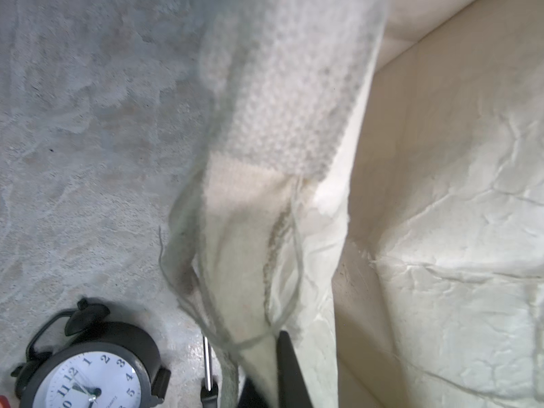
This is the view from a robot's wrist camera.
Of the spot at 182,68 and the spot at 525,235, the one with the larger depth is the spot at 182,68.
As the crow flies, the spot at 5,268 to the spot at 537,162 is 40cm.
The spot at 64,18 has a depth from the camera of 26cm.
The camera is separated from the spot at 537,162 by 10cm.
